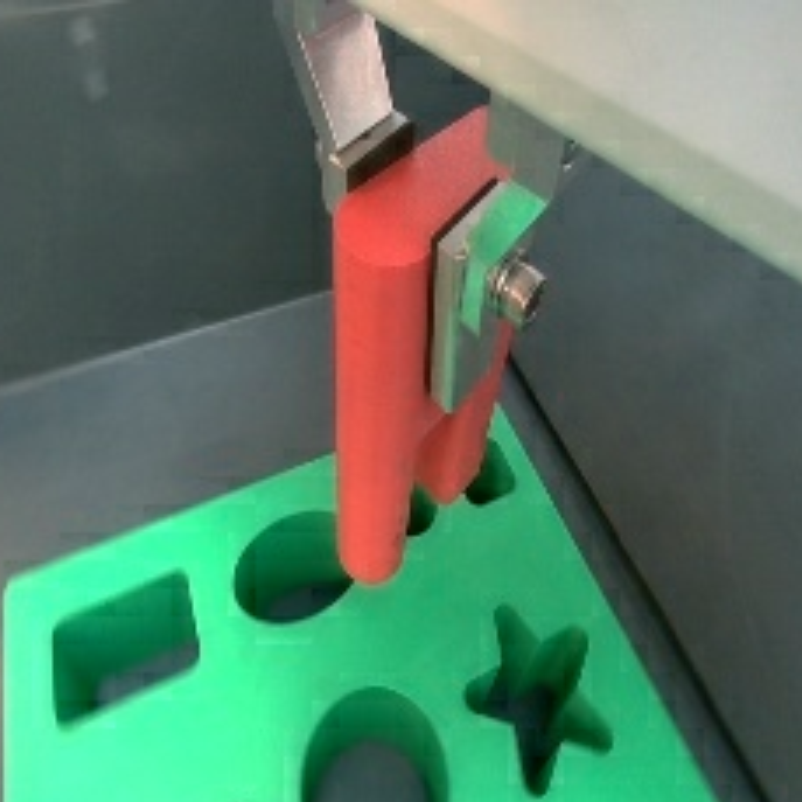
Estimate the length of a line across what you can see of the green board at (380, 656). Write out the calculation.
Physical size ≈ 24.7 cm
Edges: (8, 656), (635, 656)
Apparent size = 635 − 8 = 627 px
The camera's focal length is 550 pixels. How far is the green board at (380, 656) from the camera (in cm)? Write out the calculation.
Distance from the camera = focal length × physical size ÷ apparent size = 550 × 24.7 ÷ 627 = 21.7 cm
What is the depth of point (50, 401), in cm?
33.2
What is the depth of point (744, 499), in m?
0.261
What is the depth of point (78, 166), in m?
0.300
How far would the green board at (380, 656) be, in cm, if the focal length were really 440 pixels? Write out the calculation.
Distance from the camera = focal length × physical size ÷ apparent size = 440 × 24.7 ÷ 627 = 17.3 cm
